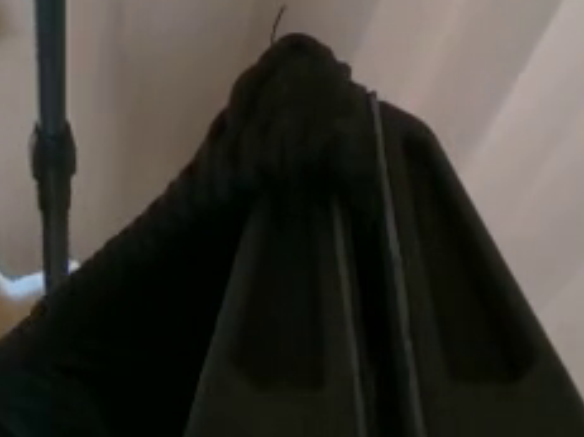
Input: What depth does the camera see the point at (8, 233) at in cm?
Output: 126.1
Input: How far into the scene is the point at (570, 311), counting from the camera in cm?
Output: 111.7
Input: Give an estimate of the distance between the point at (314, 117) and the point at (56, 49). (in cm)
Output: 42.5
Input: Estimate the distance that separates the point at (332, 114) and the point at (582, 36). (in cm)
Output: 69.8
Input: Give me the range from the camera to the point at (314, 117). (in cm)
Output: 10.4
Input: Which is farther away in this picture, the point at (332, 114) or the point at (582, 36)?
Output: point at (582, 36)
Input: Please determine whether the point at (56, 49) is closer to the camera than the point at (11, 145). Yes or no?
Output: Yes
